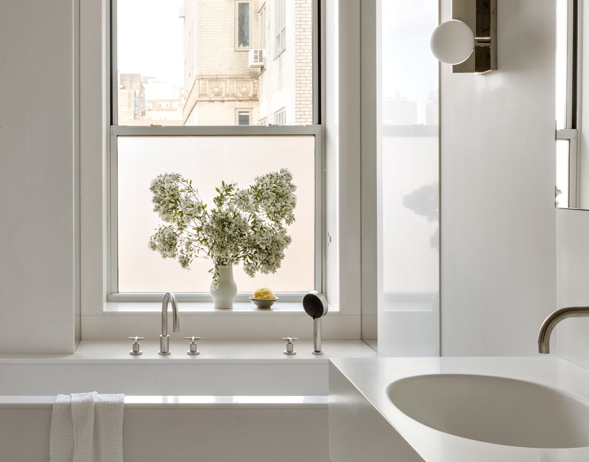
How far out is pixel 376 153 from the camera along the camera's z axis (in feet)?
11.3

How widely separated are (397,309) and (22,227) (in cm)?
172

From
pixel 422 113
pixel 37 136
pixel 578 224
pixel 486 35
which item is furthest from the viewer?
pixel 37 136

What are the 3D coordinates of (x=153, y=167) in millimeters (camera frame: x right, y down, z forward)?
(-732, -329, 3788)

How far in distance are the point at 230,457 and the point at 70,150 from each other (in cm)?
159

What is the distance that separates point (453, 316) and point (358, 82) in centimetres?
154

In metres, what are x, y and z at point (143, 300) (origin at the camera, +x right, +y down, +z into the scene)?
(-0.78, 0.36, 3.76)

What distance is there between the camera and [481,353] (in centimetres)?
222

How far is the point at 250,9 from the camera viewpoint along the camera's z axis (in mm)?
3854

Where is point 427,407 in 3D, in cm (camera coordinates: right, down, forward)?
(28, 37, 154)

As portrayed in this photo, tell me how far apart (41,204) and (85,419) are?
118 centimetres

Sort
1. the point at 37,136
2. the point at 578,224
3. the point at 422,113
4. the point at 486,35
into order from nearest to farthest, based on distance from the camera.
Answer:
the point at 578,224 → the point at 486,35 → the point at 422,113 → the point at 37,136

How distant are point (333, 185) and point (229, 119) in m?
0.66

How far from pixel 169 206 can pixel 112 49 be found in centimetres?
89

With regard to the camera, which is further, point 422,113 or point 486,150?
point 422,113

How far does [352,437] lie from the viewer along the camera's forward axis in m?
1.51

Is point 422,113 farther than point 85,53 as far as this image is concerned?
No

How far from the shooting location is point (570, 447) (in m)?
1.40

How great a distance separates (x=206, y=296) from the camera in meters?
3.79

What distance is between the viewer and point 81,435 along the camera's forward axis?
8.20ft

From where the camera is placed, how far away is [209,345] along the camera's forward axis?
3473 millimetres

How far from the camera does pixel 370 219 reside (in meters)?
3.51

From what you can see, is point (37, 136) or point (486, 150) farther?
point (37, 136)
